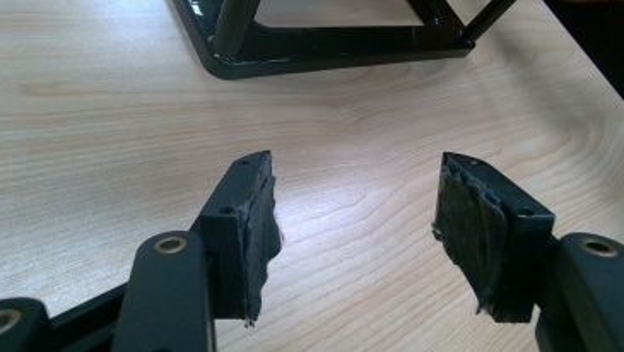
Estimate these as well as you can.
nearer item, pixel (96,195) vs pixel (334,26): Pixel (96,195).
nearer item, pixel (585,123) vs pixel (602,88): Pixel (585,123).
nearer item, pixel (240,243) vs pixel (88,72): Pixel (240,243).
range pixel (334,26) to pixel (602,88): 422 mm.
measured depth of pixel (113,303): 67 mm.
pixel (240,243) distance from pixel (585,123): 465 mm.
